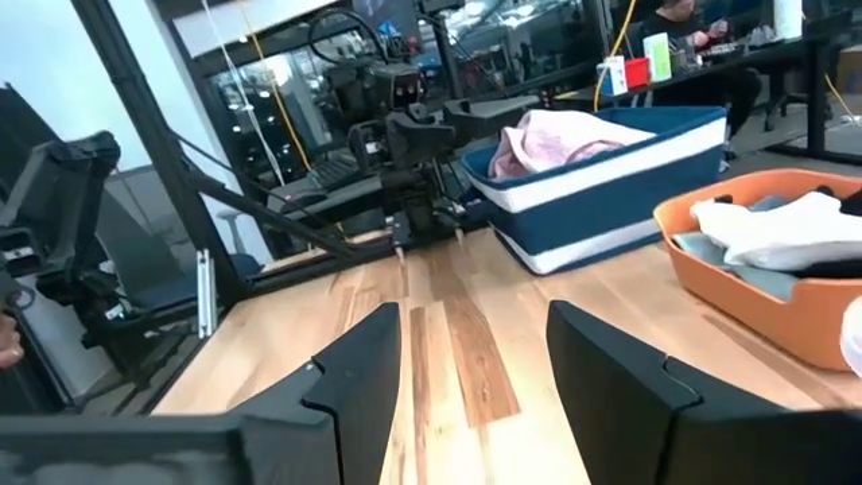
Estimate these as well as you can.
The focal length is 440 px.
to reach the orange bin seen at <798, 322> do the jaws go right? yes
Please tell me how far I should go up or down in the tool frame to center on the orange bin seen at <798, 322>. down by 9.5 cm
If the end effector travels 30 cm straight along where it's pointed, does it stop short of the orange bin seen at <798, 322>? no
